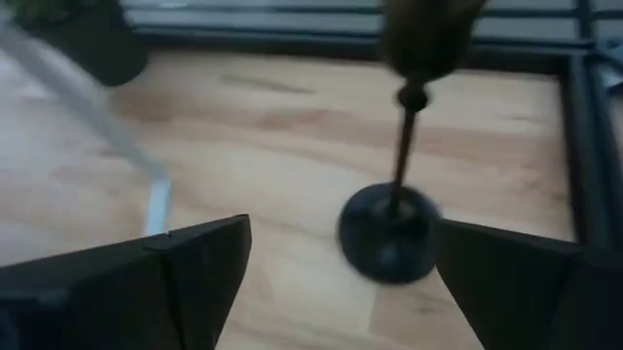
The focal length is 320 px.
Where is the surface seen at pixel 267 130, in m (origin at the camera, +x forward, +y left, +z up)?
(0.271, 0.038, 0.040)

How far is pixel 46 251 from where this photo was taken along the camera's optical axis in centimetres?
24.4

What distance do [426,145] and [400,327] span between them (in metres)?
0.128

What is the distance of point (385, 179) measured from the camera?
9.06 inches

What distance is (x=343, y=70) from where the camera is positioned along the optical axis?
0.291 metres

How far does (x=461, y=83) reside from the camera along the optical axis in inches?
10.16

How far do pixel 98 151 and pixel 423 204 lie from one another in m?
0.288

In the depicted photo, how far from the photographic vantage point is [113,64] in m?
0.313

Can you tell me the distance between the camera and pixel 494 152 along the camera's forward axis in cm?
22.3

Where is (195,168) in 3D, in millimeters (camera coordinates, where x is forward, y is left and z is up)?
(263, 97, 7)

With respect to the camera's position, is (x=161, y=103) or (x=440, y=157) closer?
(x=440, y=157)

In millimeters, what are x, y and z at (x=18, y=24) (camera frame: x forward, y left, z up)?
(237, 221, 115)

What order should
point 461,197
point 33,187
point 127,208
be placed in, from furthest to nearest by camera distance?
1. point 33,187
2. point 127,208
3. point 461,197

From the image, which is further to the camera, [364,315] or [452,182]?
[452,182]

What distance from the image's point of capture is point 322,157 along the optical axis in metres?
0.248

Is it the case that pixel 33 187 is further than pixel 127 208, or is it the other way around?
pixel 33 187

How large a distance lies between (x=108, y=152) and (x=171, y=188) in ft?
0.283

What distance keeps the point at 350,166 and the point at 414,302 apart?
10.3 centimetres

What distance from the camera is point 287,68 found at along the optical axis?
0.305 meters

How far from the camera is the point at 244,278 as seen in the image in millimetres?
210

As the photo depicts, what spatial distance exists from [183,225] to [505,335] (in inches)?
8.50

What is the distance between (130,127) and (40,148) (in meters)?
0.096

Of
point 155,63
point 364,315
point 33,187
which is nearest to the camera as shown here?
point 364,315
